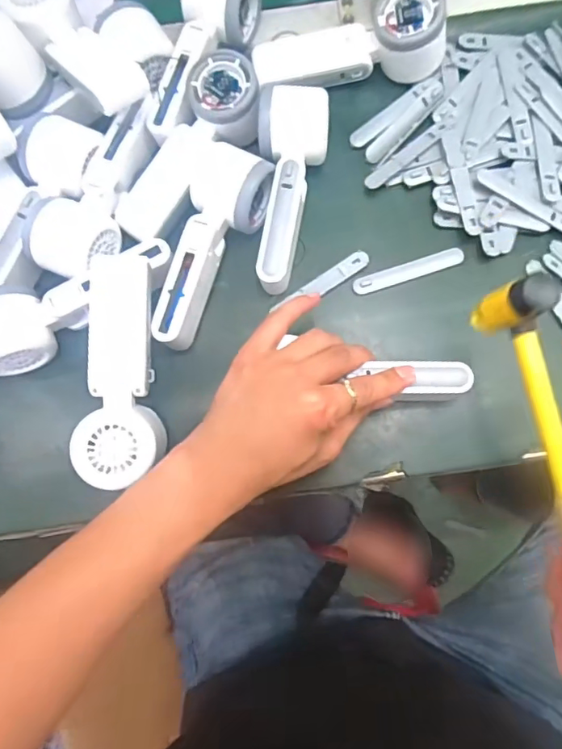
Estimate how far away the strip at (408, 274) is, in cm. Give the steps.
Edge pixels: (353, 289), (463, 253)
True span: about 9.6 cm
Apparent span = sqrt((463 - 353)^2 + (289 - 253)^2) = 116 px
Focal length: about 520 px
Distance = focal length * true span / apparent span = 520 * 9.6 / 116 = 43.0 cm
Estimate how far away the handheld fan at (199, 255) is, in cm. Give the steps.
Edge pixels: (241, 149), (185, 350)
True span: about 16.7 cm
Apparent span = sqrt((241 - 185)^2 + (350 - 149)^2) = 209 px
Distance = focal length * true span / apparent span = 520 * 16.7 / 209 = 41.6 cm
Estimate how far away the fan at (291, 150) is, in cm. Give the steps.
Edge pixels: (287, 85), (282, 293)
True span: about 16.9 cm
Apparent span = sqrt((287 - 282)^2 + (293 - 85)^2) = 208 px
Distance = focal length * true span / apparent span = 520 * 16.9 / 208 = 42.2 cm
